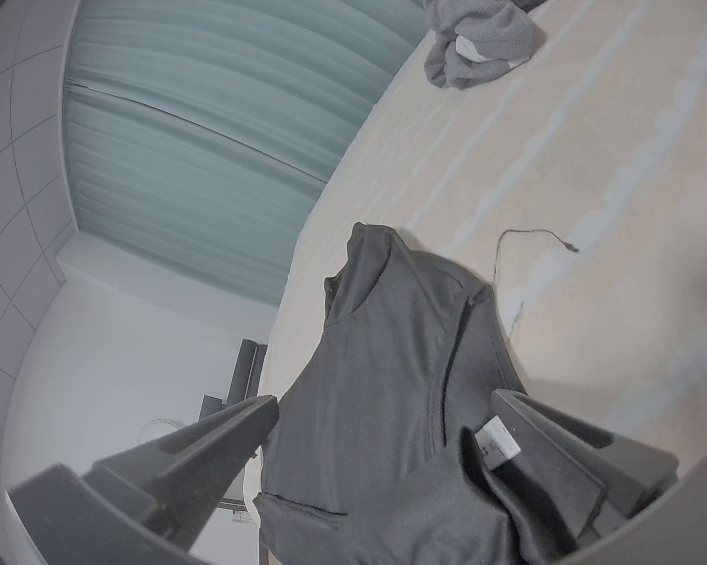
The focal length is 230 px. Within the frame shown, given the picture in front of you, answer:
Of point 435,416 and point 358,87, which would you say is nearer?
point 435,416

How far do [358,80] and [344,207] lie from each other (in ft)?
3.408

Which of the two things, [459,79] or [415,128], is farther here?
[415,128]

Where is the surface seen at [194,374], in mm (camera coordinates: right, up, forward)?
(-1494, -849, 1904)

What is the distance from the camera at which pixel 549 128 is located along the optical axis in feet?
0.364

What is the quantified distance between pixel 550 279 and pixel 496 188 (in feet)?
0.284

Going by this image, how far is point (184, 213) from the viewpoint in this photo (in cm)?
174.3

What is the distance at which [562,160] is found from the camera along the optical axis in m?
0.100

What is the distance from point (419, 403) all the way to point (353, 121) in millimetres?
1482

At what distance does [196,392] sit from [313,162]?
217.3 centimetres

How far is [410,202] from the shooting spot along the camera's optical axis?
26.6 cm

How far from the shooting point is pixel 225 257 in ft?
7.086

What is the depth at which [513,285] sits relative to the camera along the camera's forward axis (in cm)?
11.7

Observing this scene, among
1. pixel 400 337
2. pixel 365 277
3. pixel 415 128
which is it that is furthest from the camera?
pixel 415 128

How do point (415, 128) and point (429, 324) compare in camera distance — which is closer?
point (429, 324)

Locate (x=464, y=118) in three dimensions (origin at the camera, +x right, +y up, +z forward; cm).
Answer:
(12.1, 18.7, 21.3)

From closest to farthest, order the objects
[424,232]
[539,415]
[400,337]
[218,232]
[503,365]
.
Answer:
[539,415]
[503,365]
[400,337]
[424,232]
[218,232]

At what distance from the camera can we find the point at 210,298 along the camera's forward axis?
227.1 cm

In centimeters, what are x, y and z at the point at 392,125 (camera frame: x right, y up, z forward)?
(8.3, 36.3, 47.6)

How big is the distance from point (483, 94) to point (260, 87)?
57.67 inches

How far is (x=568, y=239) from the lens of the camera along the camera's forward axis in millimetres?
91

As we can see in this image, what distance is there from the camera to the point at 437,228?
0.202 meters

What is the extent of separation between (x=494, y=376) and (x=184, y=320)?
2635mm
